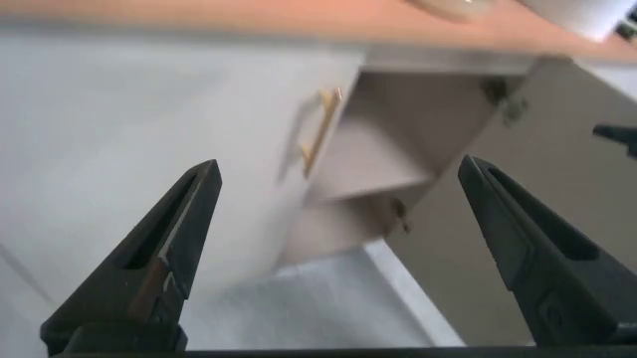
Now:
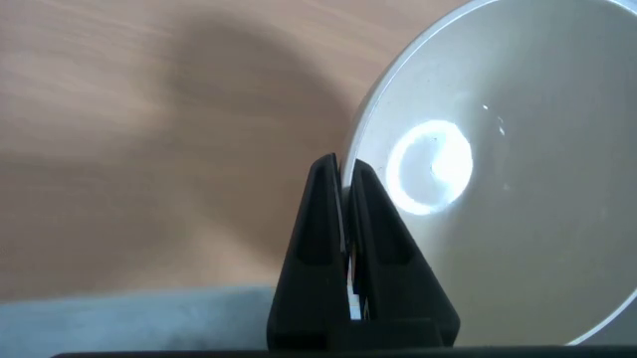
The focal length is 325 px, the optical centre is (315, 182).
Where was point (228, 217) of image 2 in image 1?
out of view
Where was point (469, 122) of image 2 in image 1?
out of view
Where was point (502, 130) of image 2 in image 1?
out of view
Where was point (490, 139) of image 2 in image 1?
out of view
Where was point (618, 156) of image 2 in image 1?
out of view
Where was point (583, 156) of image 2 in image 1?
out of view
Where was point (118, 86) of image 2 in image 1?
out of view
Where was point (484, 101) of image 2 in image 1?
out of view
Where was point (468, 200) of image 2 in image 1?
out of view
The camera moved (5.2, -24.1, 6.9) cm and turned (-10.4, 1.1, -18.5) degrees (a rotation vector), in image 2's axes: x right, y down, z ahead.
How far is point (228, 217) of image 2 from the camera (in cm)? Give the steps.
In image 1: out of view, so can't triangulate
Depth by eye ≈ 16.8 cm
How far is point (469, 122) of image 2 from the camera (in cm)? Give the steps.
In image 1: out of view, so can't triangulate
Depth by eye ≈ 16.2 cm
